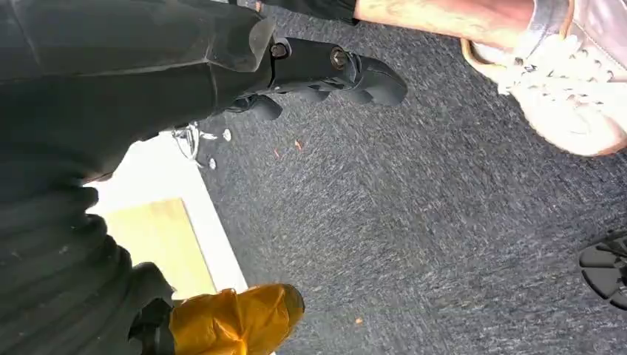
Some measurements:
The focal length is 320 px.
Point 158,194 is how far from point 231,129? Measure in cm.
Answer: roughly 36 cm
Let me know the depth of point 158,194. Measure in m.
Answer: Roughly 1.09 m from the viewpoint.
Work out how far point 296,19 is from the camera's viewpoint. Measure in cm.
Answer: Depth: 72 cm.
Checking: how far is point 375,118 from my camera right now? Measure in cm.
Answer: It's about 59 cm away.
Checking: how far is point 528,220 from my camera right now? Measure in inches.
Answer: Point 528,220 sits about 17 in away.
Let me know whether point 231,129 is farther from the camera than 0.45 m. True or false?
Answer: True.
